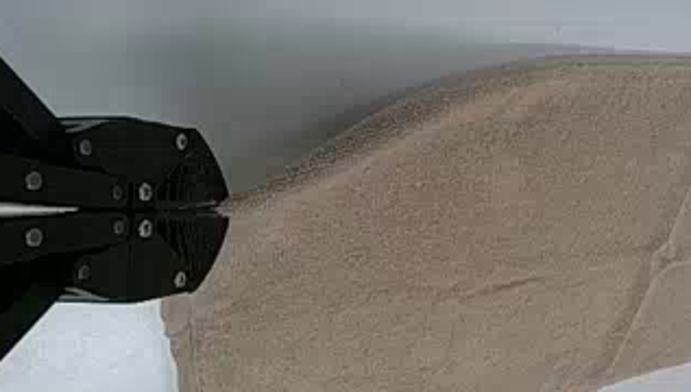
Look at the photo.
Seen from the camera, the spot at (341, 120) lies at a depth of 0.26 metres.
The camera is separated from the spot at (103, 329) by 0.27 metres.
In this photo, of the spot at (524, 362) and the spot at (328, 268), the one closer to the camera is the spot at (328, 268).
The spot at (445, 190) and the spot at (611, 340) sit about 0.28 metres from each other.
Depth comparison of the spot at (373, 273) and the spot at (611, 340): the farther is the spot at (611, 340).
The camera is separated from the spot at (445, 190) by 0.29 metres.
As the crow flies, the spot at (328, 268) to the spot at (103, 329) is 0.13 metres.
